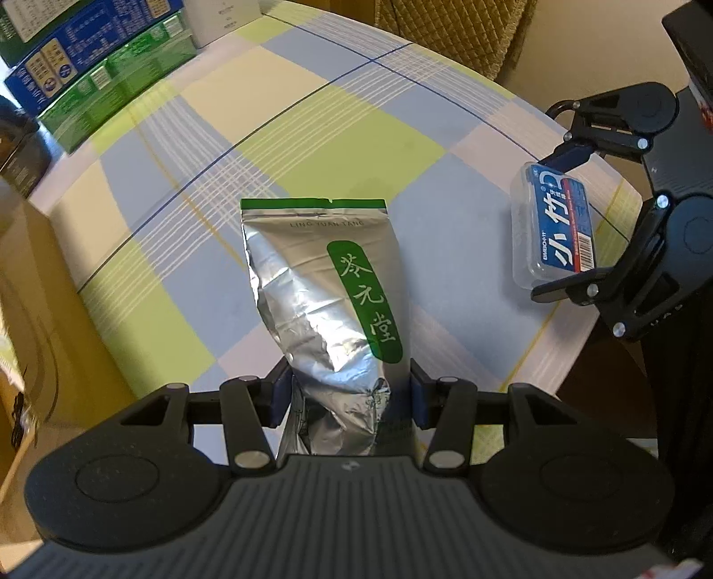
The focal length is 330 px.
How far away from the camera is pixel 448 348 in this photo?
23.4cm

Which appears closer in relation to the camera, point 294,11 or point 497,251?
point 497,251

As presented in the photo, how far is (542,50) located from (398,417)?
2.926ft

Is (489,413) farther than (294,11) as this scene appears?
No

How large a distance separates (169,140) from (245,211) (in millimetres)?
289

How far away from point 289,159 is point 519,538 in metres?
0.32

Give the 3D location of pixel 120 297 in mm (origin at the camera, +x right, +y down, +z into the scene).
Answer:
(-217, 8, 255)

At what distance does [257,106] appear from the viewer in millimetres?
330

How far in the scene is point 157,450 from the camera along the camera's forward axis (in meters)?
0.06

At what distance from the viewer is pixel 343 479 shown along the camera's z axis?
55 mm

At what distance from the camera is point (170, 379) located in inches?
9.03

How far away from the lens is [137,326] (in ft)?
0.80

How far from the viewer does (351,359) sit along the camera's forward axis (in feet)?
0.37

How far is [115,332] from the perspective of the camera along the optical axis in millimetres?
244

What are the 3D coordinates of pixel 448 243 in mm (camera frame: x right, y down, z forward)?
(76, -37, 263)

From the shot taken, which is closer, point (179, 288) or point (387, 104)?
point (179, 288)

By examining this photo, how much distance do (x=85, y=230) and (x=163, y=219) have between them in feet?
0.39
